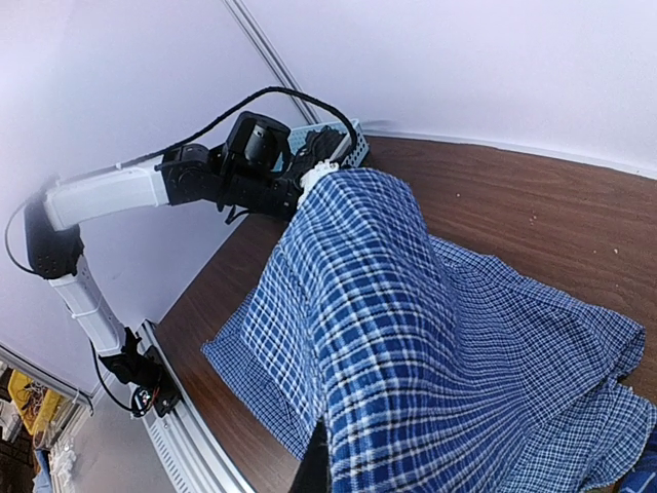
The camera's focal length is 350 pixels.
The camera is separated from the cloth at (411, 338) by 0.088 m.
From the camera's viewpoint, the closer of the spot at pixel (253, 452) and the spot at pixel (131, 21) is the spot at pixel (253, 452).
The spot at pixel (153, 423) lies at roughly 0.564 m from the camera.
